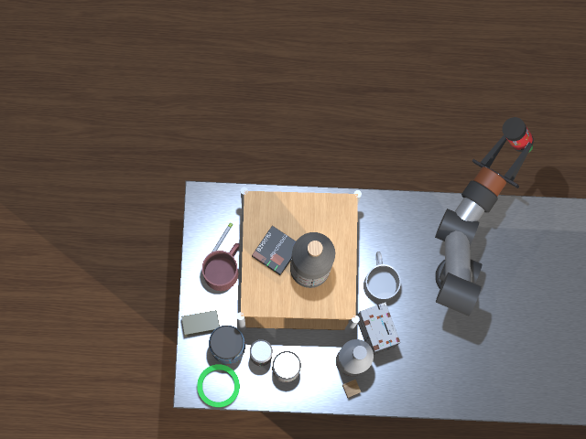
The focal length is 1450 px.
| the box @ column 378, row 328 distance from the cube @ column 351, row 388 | 0.19 metres |
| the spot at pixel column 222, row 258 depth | 3.47 metres |
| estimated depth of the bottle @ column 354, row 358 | 3.15 metres |
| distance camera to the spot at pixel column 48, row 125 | 4.32 metres |
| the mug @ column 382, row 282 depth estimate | 3.46 metres |
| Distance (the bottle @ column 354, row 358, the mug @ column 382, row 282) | 0.36 metres |
